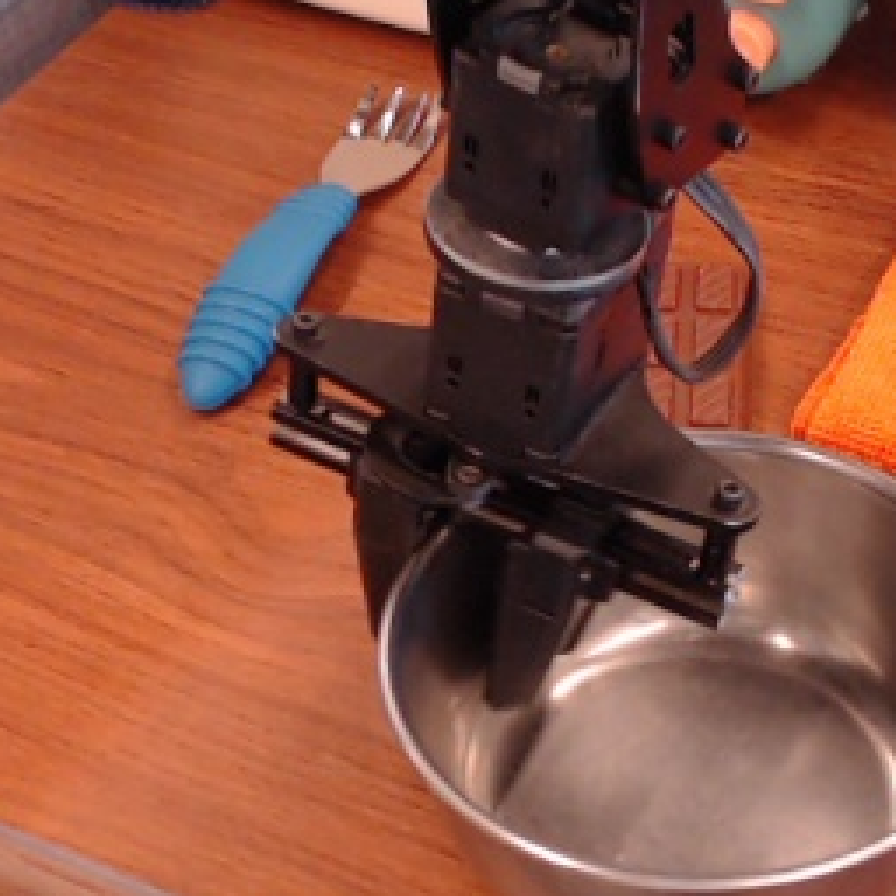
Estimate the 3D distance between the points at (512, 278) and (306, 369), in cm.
7.3
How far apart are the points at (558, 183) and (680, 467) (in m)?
0.067
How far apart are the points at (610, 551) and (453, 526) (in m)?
0.054
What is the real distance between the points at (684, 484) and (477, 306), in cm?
5.2
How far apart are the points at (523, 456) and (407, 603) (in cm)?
5.5
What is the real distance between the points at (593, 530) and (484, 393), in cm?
3.5
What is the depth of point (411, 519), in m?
0.422
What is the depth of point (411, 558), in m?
0.431
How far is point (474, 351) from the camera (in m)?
0.390
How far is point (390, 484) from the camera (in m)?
0.416
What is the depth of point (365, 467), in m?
0.416
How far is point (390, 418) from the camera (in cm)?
42.0
